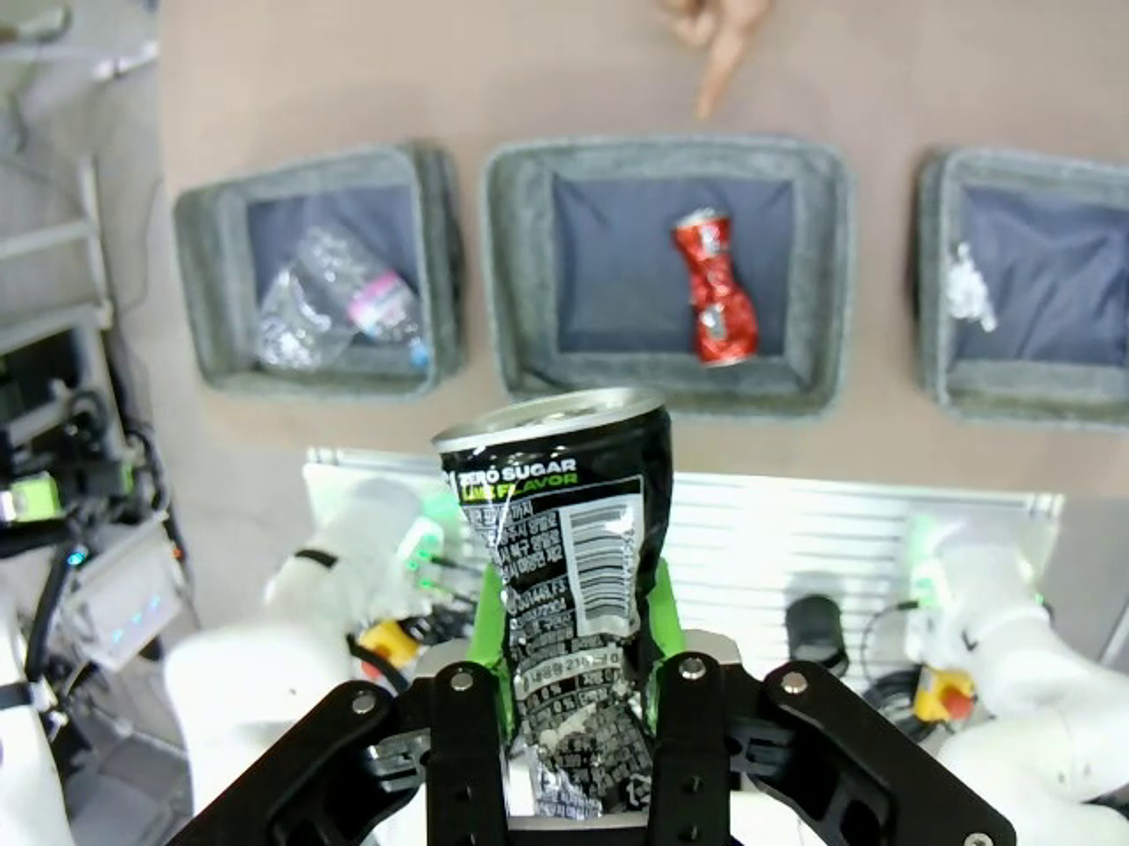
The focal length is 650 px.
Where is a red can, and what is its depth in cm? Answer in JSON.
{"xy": [727, 325], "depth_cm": 51.3}
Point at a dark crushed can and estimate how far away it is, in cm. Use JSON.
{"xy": [561, 480], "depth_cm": 11.7}
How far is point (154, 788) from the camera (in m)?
2.799
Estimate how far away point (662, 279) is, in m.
0.548
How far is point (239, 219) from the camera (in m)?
0.609
